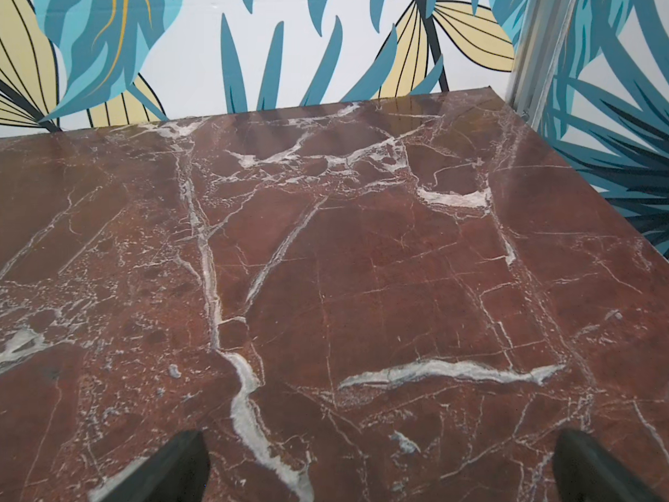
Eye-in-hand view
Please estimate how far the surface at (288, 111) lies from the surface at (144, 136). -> Just about 15.1 centimetres.
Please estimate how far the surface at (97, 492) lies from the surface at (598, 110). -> Just about 48.2 centimetres.
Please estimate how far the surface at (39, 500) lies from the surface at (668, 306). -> Just about 36.5 centimetres.
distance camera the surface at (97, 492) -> About 18.9 centimetres.
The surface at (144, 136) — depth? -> Roughly 40.8 centimetres from the viewpoint.
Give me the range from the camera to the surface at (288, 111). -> Around 43.0 centimetres.
